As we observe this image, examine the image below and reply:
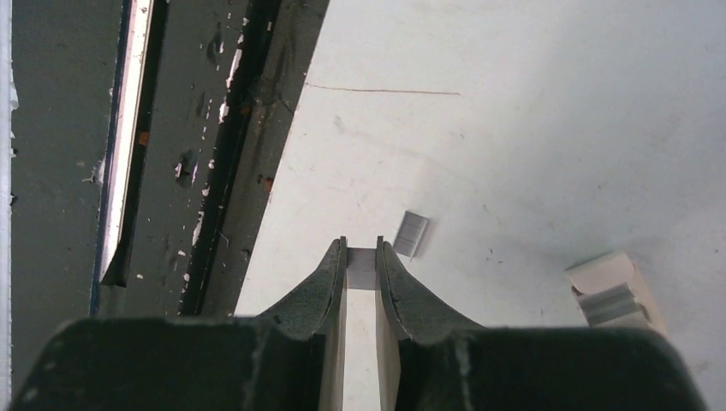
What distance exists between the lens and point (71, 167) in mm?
213

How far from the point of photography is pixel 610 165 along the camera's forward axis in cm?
18.0

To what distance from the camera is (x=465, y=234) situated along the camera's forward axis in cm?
20.3

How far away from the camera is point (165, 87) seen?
0.636 ft

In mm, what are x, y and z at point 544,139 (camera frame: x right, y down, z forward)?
(88, -32, 180)

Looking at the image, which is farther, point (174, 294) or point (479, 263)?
point (174, 294)

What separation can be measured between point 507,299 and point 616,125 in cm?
10.7

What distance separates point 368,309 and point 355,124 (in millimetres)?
113

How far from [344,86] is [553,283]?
157 mm

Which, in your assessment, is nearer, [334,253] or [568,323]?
[334,253]

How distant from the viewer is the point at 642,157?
17.7cm

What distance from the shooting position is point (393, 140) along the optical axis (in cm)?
19.0

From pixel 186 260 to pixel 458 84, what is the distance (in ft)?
0.624

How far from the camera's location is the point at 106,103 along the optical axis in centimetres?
19.7

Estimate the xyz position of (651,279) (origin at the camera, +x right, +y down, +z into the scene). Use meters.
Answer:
(0.154, 0.040, 0.197)

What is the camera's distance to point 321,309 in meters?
0.081

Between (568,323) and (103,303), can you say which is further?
(103,303)

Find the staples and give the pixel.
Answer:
[361, 269]
